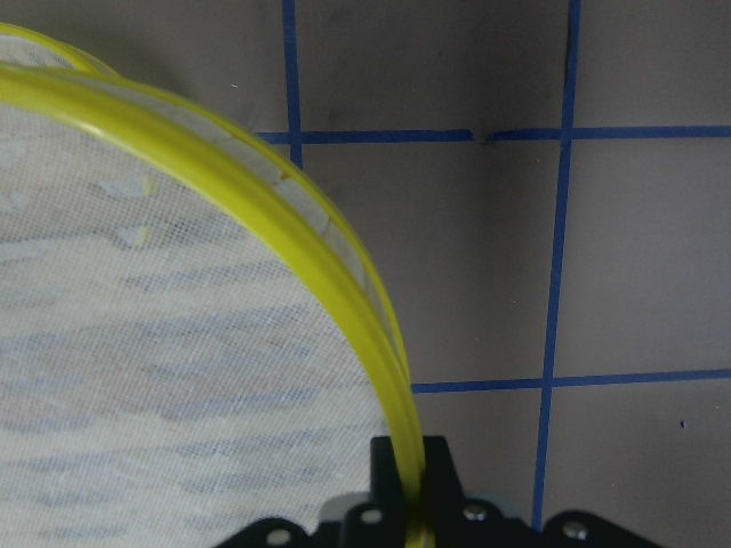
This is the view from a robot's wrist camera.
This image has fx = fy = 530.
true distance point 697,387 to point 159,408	548 mm
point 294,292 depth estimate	149 mm
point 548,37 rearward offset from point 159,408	275 mm
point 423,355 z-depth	506 mm
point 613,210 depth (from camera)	483 mm
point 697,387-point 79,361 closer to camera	point 79,361
